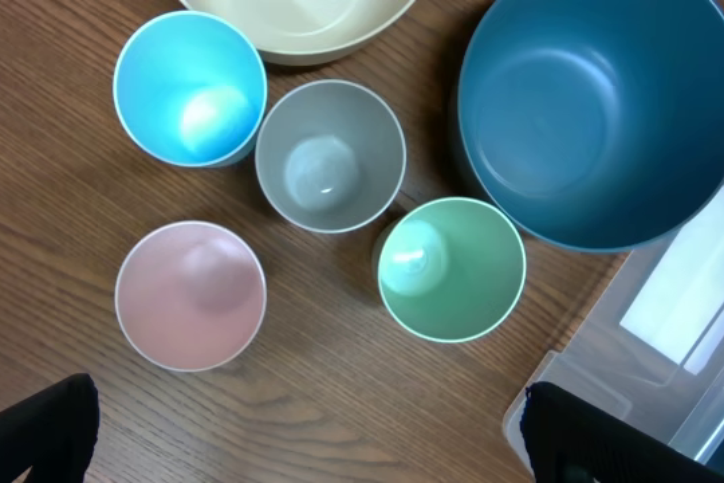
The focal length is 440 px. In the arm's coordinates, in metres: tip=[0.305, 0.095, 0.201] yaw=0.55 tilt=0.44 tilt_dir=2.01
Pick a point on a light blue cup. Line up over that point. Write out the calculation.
Light blue cup: pixel (188, 79)
Where the gripper would land: (297, 284)
Error right in the image ≈ -0.072 m
Error up in the image ≈ 0.133 m
Image right, in the arm's axes = (cos(yaw), sin(yaw)) = (cos(0.55), sin(0.55)) = (0.853, 0.523)
Image up, in the arm's axes = (-sin(yaw), cos(yaw)) = (-0.523, 0.853)
Move = error right * image right + error up * image up = -0.072 * (0.853, 0.523) + 0.133 * (-0.523, 0.853) = (-0.131, 0.076) m
Goal = tip + move = (0.305, 0.095) + (-0.131, 0.076) = (0.174, 0.171) m
Length of the move = sqrt((-0.131)^2 + 0.076^2) = 0.151 m
Lined up already (within 0.02 m)? 0.151 >= 0.02, so no
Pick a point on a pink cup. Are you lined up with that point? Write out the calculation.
Pink cup: pixel (192, 293)
Where the gripper would land: (297, 284)
Error right in the image ≈ -0.071 m
Error up in the image ≈ -0.005 m
Image right, in the arm's axes = (cos(yaw), sin(yaw)) = (cos(0.55), sin(0.55)) = (0.853, 0.523)
Image up, in the arm's axes = (-sin(yaw), cos(yaw)) = (-0.523, 0.853)
Move = error right * image right + error up * image up = -0.071 * (0.853, 0.523) + (-0.005) * (-0.523, 0.853) = (-0.058, -0.041) m
Goal = tip + move = (0.305, 0.095) + (-0.058, -0.041) = (0.247, 0.054) m
Length of the move = sqrt((-0.058)^2 + (-0.041)^2) = 0.071 m
Lined up (within 0.02 m)? 0.071 >= 0.02, so no
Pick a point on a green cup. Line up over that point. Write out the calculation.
Green cup: pixel (451, 259)
Where the gripper would land: (297, 284)
Error right in the image ≈ 0.106 m
Error up in the image ≈ 0.020 m
Image right, in the arm's axes = (cos(yaw), sin(yaw)) = (cos(0.55), sin(0.55)) = (0.853, 0.523)
Image up, in the arm's axes = (-sin(yaw), cos(yaw)) = (-0.523, 0.853)
Move = error right * image right + error up * image up = 0.106 * (0.853, 0.523) + 0.020 * (-0.523, 0.853) = (0.080, 0.072) m
Goal = tip + move = (0.305, 0.095) + (0.080, 0.072) = (0.385, 0.167) m
Length of the move = sqrt(0.080^2 + 0.072^2) = 0.108 m
Lined up already (within 0.02 m)? 0.108 >= 0.02, so no
